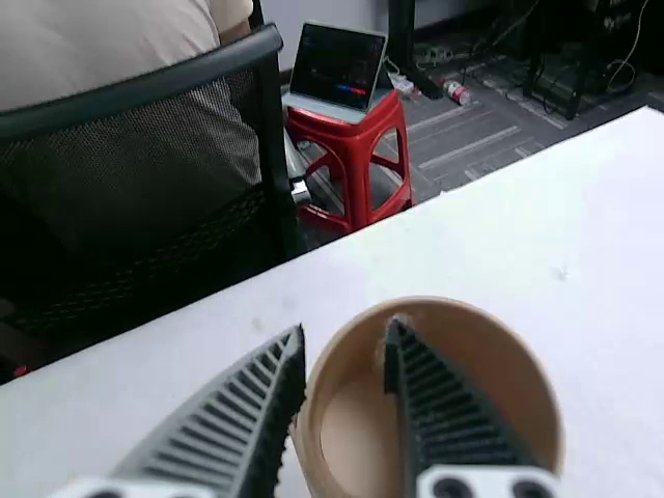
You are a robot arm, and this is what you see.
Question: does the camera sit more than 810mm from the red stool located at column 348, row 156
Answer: yes

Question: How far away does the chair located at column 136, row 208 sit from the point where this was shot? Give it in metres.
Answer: 0.598m

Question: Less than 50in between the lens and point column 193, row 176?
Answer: yes

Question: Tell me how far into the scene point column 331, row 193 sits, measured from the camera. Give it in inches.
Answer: 64.7in

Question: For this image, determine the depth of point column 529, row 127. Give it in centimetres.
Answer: 180.5cm

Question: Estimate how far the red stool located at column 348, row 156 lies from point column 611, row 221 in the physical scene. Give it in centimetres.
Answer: 86.2cm

